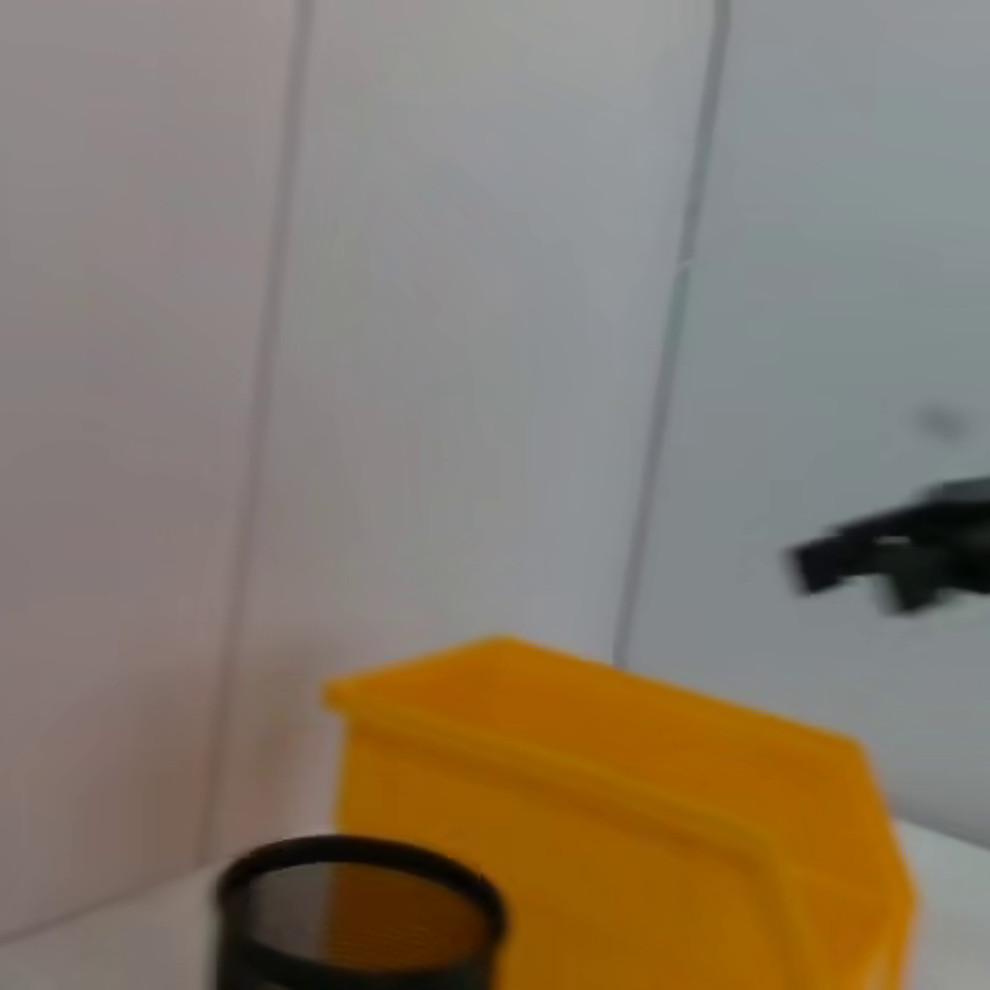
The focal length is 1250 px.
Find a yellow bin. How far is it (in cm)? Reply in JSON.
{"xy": [675, 840], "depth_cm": 43.0}
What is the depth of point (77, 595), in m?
0.486
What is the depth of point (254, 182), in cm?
52.9
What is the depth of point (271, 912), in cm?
37.4
